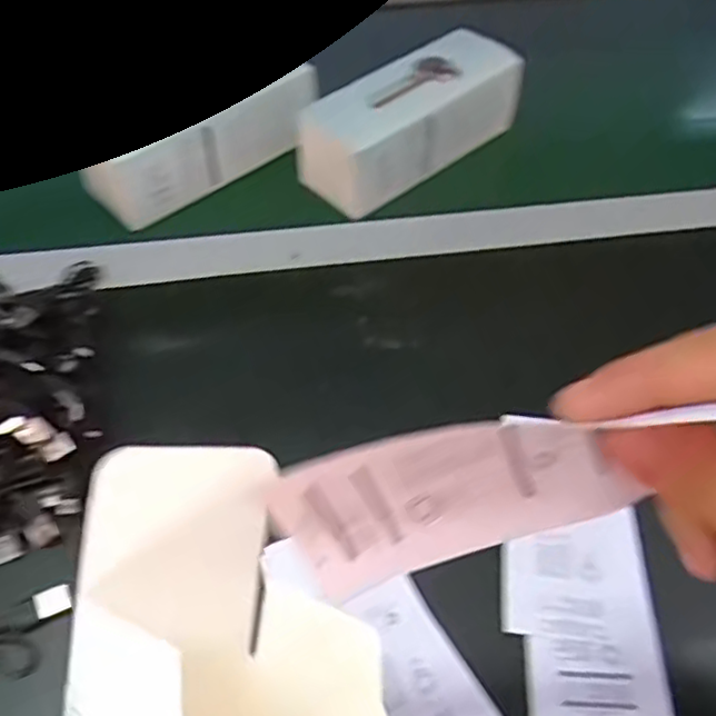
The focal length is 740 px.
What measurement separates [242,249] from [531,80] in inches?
36.35

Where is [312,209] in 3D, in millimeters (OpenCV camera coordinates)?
(-34, -112, 558)

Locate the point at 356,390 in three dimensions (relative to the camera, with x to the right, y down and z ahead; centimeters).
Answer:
(-0.1, 1.9, 43.1)

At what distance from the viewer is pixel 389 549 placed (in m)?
0.19

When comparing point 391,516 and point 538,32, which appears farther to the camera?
point 538,32

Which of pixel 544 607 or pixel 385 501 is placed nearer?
pixel 385 501

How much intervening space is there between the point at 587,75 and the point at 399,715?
3.598ft

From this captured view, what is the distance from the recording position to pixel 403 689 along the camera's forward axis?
1.042 ft

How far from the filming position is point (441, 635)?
1.099ft

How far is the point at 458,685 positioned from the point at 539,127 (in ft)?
3.67

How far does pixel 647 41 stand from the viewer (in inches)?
41.45

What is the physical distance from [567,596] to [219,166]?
0.36 meters

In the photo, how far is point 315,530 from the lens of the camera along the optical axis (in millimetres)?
186

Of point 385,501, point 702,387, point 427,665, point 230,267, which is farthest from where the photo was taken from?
point 230,267

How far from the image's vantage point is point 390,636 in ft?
1.09

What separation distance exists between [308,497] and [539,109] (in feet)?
3.96

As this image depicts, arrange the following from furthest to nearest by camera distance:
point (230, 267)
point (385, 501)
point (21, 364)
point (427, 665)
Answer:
point (230, 267)
point (21, 364)
point (427, 665)
point (385, 501)

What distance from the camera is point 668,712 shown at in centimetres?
32.4

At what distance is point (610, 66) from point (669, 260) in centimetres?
79.1

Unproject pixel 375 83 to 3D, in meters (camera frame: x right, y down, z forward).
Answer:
(0.012, -0.187, 0.504)

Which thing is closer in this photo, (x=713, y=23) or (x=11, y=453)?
(x=11, y=453)

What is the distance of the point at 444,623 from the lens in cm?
34.3

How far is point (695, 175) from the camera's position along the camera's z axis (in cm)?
110.8
